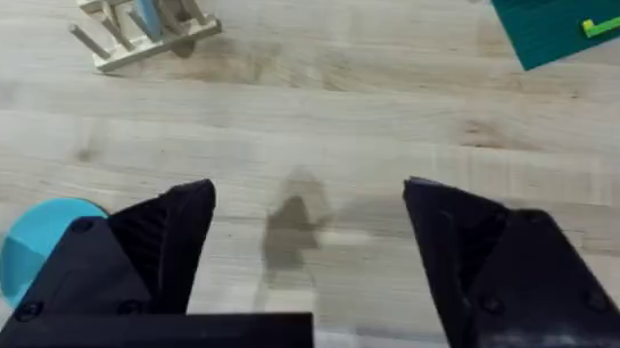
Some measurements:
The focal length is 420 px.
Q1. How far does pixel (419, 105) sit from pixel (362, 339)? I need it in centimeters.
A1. about 22.3 centimeters

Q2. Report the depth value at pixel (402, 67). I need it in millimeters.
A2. about 407 millimeters

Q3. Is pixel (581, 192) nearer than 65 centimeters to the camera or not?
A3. yes

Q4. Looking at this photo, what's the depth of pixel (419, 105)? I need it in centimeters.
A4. about 40.1 centimeters

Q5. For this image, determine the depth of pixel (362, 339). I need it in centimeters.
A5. about 37.5 centimeters

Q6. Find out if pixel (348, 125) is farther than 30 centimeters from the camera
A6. yes

